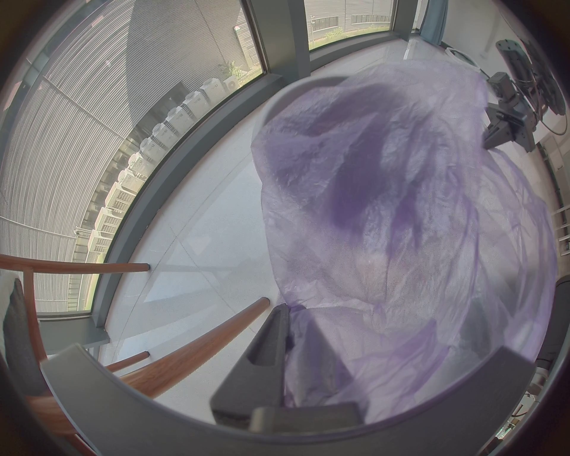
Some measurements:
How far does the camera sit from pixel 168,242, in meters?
0.399 m
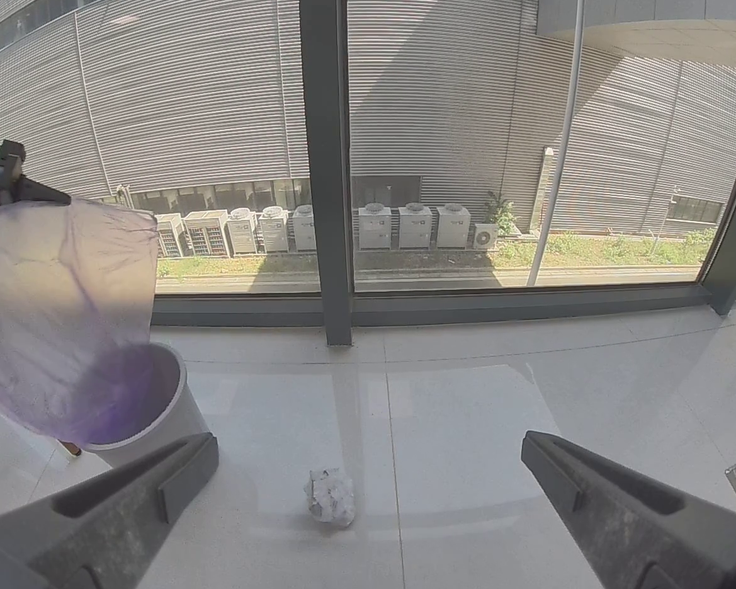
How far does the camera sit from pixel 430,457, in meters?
0.591 m
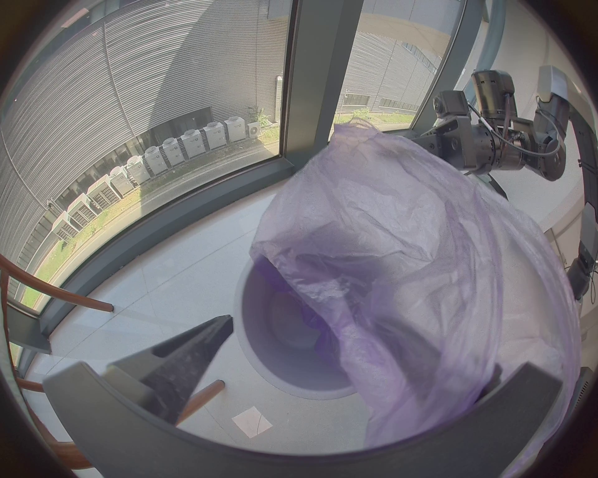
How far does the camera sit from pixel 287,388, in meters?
0.133 m
